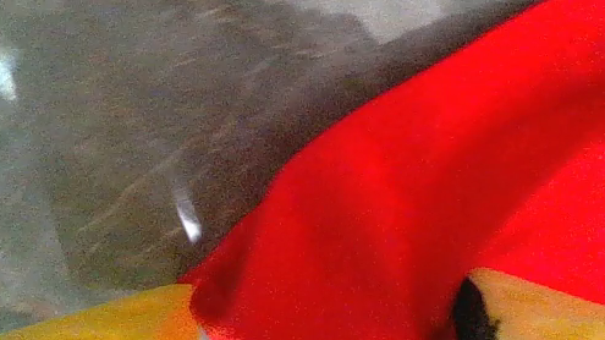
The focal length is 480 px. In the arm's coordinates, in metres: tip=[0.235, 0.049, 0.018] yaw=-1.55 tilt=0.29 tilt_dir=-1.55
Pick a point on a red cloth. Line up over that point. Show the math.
Red cloth: at (548, 157)
Where the gripper would land: (324, 294)
Error right in the image ≈ 0.046 m
Error up in the image ≈ 0.023 m
Image right, in the arm's axes = (cos(yaw), sin(yaw)) = (cos(-1.55), sin(-1.55)) = (0.021, -1.000)
Image up, in the arm's axes = (-sin(yaw), cos(yaw)) = (1.000, 0.021)
Move = error right × image right + error up × image up = 0.046 × (0.021, -1.000) + 0.023 × (1.000, 0.021) = (0.024, -0.046) m
New position = tip + move = (0.235, 0.049) + (0.024, -0.046) = (0.259, 0.003) m
Length of the move = √(0.024² + (-0.046)²) = 0.052 m
Lined up to begin with (within 0.02 m)? 0.052 ≥ 0.02, so no
